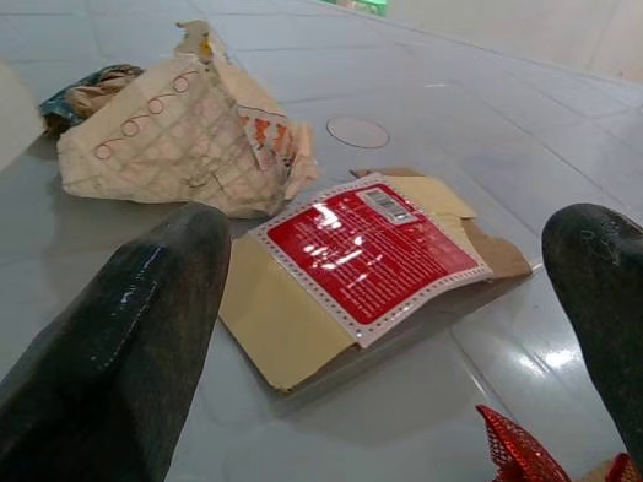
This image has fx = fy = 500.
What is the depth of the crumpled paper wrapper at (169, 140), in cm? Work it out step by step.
Actual span ≈ 7.8 cm
Edge pixels: (123, 90), (239, 216)
Apparent span = √((239 - 123)² + (216 - 90)²) = 171 px
Depth = focal length × actual span / apparent span = 500 × 7.8 / 171 = 22.8 cm
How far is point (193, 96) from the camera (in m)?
0.23
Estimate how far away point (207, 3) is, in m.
0.60
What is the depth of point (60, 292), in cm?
19.6
